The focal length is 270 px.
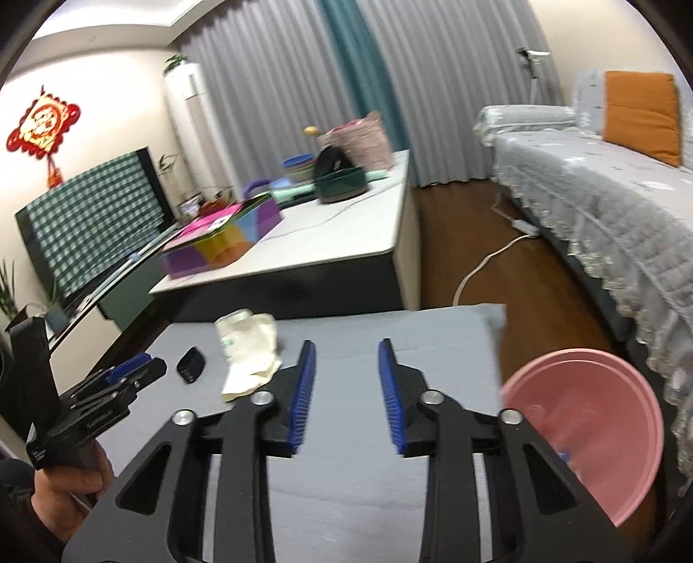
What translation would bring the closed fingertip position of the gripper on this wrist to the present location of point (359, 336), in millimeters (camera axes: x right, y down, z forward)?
(16, 34, 226)

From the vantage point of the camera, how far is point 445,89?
1.497 metres

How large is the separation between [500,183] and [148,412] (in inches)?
69.16

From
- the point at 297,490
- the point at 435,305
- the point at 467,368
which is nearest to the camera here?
the point at 297,490

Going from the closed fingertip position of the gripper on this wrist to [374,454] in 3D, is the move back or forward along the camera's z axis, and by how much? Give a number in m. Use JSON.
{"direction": "forward", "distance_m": 0.082}

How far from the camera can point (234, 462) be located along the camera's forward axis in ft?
0.172

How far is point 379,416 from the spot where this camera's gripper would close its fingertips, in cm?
15.6

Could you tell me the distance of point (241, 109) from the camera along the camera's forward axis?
1.865 meters

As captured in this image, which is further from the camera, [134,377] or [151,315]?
[151,315]

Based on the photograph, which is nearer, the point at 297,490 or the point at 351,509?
the point at 351,509

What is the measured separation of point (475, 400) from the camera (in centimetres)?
22.3

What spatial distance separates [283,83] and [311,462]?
7.903 ft

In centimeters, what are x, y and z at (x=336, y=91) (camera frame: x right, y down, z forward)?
(-7.9, -150.5, 168.0)

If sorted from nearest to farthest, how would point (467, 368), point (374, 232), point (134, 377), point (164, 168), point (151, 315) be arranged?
point (134, 377)
point (467, 368)
point (374, 232)
point (151, 315)
point (164, 168)

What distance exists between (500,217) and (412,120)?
42.60 inches

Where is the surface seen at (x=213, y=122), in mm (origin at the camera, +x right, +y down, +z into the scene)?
(-1096, -1340, 1699)

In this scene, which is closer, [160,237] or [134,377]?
[134,377]

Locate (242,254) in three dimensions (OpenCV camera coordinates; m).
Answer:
(-0.202, -0.059, 0.490)

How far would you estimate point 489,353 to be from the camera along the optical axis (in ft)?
0.866

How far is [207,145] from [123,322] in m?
1.462

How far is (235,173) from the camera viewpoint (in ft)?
6.479

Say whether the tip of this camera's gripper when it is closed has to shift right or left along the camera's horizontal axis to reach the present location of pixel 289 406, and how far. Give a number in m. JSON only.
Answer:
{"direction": "left", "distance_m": 0.019}

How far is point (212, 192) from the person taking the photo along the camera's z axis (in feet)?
5.956

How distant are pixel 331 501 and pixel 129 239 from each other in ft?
5.759

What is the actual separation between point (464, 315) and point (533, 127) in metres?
1.543

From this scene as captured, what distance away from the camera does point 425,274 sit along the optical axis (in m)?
0.994

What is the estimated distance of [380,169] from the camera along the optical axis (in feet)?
2.626
